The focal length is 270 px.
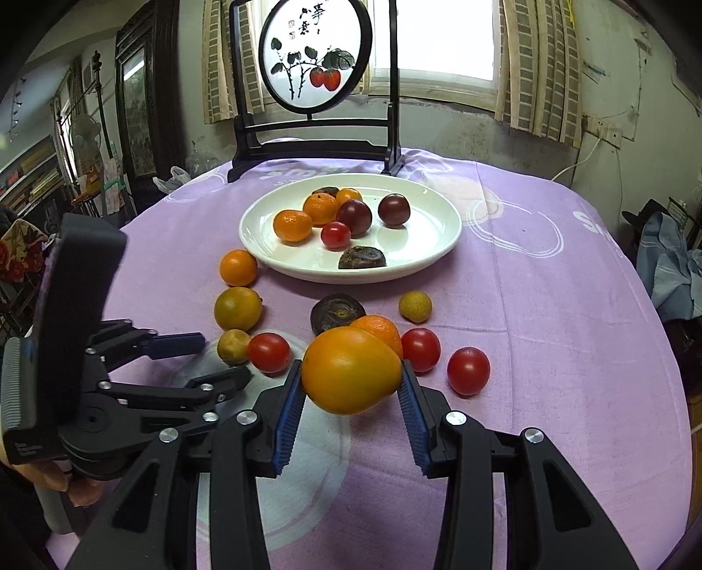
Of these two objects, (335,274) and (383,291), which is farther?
(383,291)

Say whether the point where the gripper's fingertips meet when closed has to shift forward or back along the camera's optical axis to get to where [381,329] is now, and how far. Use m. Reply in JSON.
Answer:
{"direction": "forward", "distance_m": 0.035}

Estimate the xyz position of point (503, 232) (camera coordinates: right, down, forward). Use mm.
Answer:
(196, -86, 306)

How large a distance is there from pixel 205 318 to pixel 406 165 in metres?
0.464

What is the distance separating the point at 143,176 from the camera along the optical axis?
119.5cm

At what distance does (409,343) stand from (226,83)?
1.239 meters

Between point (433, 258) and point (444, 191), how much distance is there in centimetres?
23.1

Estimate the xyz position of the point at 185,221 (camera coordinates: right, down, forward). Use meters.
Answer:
(-0.274, -0.126, 0.370)

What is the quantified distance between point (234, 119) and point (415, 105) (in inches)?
28.66

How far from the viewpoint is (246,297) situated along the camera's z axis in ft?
0.665

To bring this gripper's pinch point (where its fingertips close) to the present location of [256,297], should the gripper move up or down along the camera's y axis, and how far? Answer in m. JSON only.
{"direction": "up", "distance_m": 0.038}

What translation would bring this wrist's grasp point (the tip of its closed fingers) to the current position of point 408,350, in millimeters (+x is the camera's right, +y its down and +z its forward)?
(36, -2, 47)

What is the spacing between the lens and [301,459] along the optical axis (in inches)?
5.57

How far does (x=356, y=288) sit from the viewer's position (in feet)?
0.813

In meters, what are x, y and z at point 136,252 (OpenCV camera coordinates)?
(-0.336, -0.071, 0.316)

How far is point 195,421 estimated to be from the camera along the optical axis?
0.328 ft

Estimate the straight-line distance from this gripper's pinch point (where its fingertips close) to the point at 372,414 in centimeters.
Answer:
5.2

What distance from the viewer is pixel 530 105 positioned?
0.530m

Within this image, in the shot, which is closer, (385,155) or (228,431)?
(228,431)

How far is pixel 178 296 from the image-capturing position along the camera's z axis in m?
0.249

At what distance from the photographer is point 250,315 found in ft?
0.665

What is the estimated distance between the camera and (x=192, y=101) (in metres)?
1.021

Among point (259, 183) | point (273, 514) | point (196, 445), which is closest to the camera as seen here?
point (196, 445)

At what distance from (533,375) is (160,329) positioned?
1.091 ft

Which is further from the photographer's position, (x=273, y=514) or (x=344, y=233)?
(x=344, y=233)

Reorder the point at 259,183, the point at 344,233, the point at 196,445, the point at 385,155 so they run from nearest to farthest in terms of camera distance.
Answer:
1. the point at 196,445
2. the point at 344,233
3. the point at 385,155
4. the point at 259,183

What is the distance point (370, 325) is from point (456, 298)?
0.109 m
